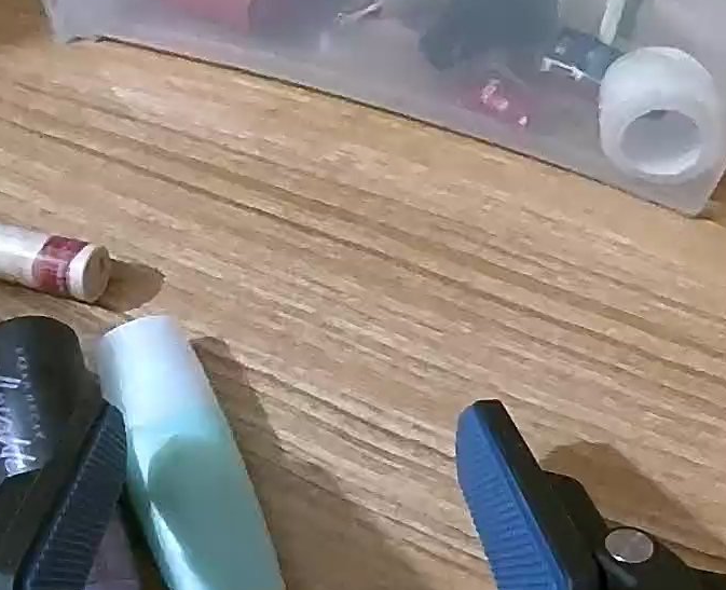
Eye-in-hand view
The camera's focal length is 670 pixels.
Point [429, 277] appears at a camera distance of 18 cm.
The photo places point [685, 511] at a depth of 14 cm.
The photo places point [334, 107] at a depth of 22 cm.
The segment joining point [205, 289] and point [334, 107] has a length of 8 cm.
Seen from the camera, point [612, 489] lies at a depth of 14 cm.
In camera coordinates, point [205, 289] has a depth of 17 cm.
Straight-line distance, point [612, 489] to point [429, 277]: 7 cm.
